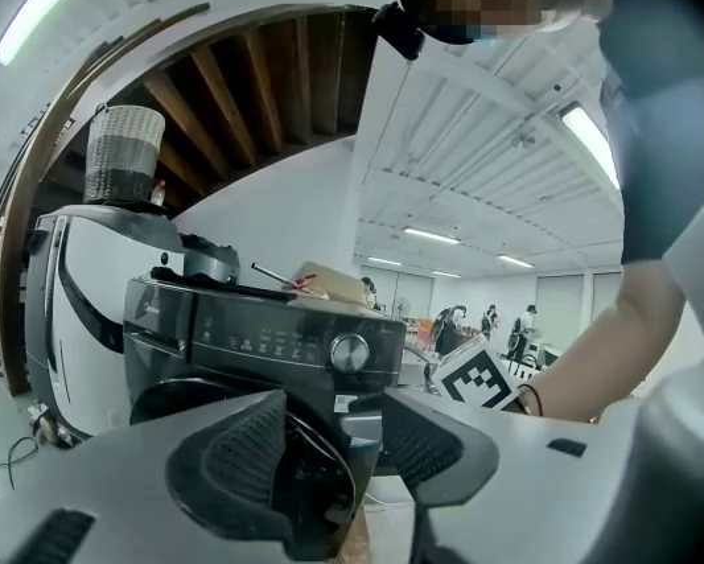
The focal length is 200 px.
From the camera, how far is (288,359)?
0.317 m

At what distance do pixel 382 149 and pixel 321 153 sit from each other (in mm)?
853

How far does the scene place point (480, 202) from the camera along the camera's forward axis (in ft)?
9.128

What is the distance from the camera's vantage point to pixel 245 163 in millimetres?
1578

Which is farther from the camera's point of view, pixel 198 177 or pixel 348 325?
pixel 198 177

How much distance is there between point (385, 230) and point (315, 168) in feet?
9.483

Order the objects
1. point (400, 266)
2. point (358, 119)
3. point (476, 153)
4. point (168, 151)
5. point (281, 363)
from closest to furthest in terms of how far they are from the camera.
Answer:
point (281, 363)
point (168, 151)
point (358, 119)
point (476, 153)
point (400, 266)

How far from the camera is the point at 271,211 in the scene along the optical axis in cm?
169.9

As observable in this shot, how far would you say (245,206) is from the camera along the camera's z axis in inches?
64.33

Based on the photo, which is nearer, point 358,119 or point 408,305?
point 358,119

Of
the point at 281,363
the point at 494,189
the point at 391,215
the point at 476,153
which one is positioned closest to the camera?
the point at 281,363

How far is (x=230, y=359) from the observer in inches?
11.82

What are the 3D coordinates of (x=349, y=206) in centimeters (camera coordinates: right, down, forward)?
(-2.1, -80.0, 205.3)

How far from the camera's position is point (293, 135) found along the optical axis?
160.8cm

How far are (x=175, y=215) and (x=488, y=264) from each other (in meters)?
6.290

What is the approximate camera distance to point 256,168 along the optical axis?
163.1cm

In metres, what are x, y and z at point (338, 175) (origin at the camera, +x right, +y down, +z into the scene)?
(-0.117, -1.059, 1.842)

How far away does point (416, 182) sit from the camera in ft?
8.699

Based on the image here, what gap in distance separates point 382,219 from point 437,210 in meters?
1.133

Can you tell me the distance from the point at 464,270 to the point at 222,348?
5.690 meters

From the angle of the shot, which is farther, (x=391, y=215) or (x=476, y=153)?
(x=391, y=215)

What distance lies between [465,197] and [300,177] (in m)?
2.428

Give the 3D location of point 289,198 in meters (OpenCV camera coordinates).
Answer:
(-0.567, -0.784, 1.733)
